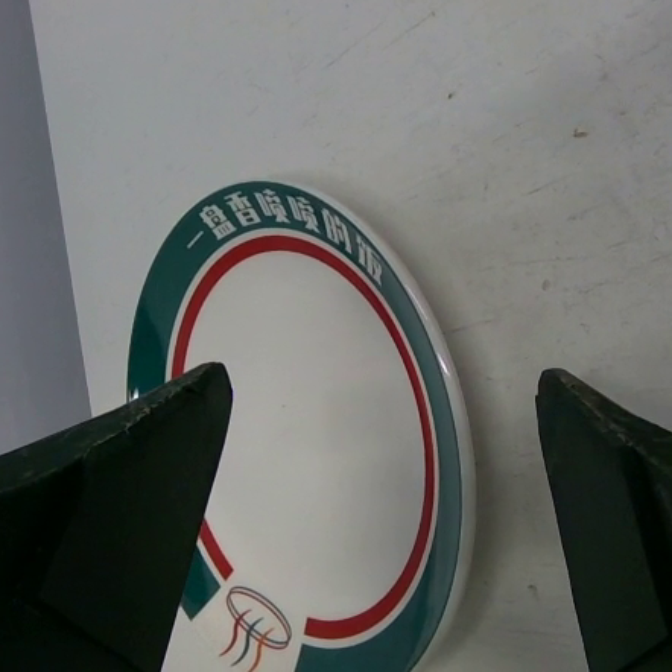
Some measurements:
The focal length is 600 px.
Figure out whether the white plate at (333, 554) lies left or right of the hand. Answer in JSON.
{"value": "left"}
